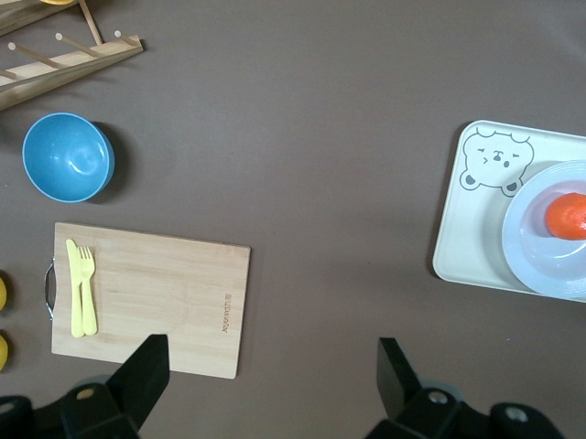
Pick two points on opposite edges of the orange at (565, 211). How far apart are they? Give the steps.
Actual size ≈ 6.9 cm
Opposite edges: (565, 195), (565, 239)
Size in pixels = 239 - 195 = 44 px
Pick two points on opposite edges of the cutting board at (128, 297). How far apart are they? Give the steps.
Actual size ≈ 32.5 cm
Opposite edges: (56, 288), (243, 313)
Size in pixels = √((243 - 56)² + (313 - 288)²) = 189 px
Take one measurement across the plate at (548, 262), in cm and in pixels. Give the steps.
Actual size ≈ 20.9 cm
Opposite edges: (543, 170), (543, 294)
Size in pixels = 294 - 170 = 124 px
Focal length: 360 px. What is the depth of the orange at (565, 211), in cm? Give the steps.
Depth = focal length · actual size / size in pixels = 360 · 6.9 / 44 = 56.5 cm
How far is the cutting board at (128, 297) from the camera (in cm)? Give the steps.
Depth = focal length · actual size / size in pixels = 360 · 32.5 / 189 = 61.9 cm
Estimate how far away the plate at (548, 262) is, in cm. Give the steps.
Depth = focal length · actual size / size in pixels = 360 · 20.9 / 124 = 60.7 cm
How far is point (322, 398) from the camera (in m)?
0.637
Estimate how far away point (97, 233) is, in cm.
58.9
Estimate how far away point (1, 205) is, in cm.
59.9
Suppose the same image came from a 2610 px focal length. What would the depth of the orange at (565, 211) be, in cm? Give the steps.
Depth = focal length · actual size / size in pixels = 2610 · 6.9 / 44 = 409.3 cm
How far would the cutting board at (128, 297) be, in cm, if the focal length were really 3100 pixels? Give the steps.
Depth = focal length · actual size / size in pixels = 3100 · 32.5 / 189 = 533.1 cm
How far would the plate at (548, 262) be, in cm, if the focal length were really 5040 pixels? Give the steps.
Depth = focal length · actual size / size in pixels = 5040 · 20.9 / 124 = 849.5 cm
